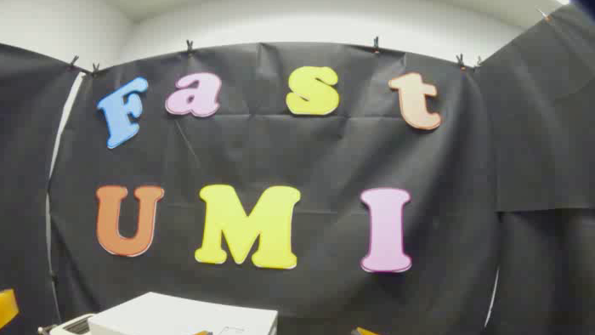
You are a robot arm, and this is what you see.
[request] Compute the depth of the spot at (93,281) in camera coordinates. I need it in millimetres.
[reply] 815
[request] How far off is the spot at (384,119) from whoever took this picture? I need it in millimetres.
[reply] 944
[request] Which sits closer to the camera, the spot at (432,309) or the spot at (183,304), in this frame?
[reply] spot at (183,304)
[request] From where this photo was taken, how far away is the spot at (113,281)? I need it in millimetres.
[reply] 816
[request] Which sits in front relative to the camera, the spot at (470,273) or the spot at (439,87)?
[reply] spot at (470,273)
